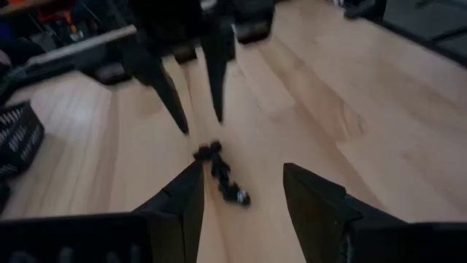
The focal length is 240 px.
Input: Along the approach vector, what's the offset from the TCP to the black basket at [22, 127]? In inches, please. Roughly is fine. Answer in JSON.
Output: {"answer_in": 9}
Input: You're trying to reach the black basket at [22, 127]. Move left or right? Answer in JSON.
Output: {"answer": "left"}
